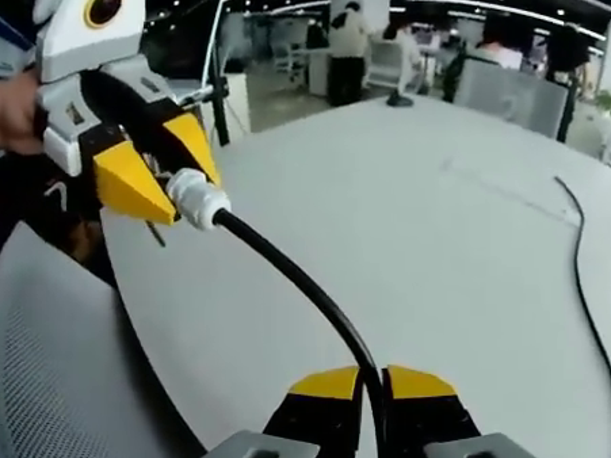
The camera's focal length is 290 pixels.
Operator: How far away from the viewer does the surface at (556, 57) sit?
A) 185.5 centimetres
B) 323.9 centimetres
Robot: A
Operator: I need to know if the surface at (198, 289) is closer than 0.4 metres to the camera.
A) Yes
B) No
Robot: A
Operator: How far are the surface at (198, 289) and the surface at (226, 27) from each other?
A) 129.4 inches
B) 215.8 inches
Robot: B
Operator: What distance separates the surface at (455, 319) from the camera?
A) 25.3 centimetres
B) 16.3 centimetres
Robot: A
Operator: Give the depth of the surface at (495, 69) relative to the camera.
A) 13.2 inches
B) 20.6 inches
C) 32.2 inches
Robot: C
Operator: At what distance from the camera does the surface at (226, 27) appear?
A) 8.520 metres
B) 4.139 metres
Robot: B
